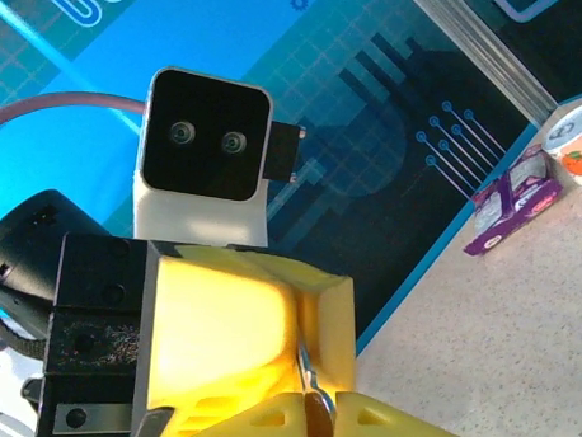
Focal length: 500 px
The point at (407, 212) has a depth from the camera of 819 millimetres.
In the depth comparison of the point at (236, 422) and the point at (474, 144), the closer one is the point at (236, 422).
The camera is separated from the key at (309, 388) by 95 millimetres.
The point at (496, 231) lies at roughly 603 millimetres from the camera.
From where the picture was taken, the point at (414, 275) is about 792 millimetres away.
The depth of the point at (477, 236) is 621 millimetres.
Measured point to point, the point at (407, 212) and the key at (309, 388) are 749 millimetres apart.
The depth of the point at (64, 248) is 157 millimetres.
